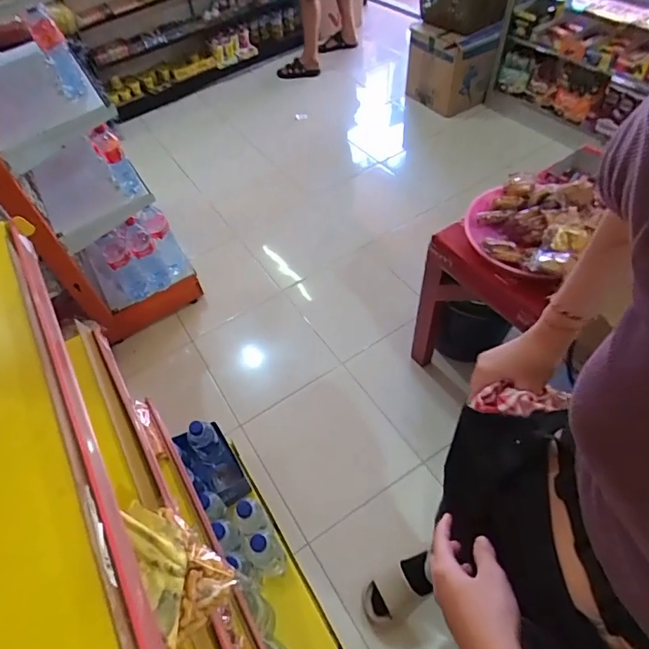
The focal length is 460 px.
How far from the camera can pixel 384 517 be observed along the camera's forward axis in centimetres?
136.1

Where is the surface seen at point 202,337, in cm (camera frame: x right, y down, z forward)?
(-50.6, 5.1, 182.4)

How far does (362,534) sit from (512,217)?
3.032ft

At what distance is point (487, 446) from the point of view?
50.4 centimetres

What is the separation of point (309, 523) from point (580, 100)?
2049 mm

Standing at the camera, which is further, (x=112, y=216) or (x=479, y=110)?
(x=479, y=110)

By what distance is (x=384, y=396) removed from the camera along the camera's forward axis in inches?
61.32

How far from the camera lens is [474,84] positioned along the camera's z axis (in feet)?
7.550

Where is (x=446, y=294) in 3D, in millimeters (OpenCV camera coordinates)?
(315, -83, 1252)

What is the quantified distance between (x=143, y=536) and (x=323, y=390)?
3.668ft

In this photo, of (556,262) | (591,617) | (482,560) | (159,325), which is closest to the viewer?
(591,617)

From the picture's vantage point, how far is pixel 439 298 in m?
1.287

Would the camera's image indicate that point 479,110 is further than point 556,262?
Yes

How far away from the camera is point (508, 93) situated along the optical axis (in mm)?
2219

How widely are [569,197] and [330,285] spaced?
1.113m

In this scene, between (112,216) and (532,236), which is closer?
(532,236)

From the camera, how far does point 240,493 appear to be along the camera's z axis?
45.85 inches

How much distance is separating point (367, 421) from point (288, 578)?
1.813 feet

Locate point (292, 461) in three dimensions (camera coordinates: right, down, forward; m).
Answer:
(-0.106, 0.422, 1.442)

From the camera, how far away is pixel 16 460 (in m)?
0.353

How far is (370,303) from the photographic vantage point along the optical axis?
213.9cm

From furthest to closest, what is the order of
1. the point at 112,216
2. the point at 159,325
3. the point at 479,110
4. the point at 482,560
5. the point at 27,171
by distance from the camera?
1. the point at 479,110
2. the point at 159,325
3. the point at 112,216
4. the point at 27,171
5. the point at 482,560

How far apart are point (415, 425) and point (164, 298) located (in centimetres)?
103.6
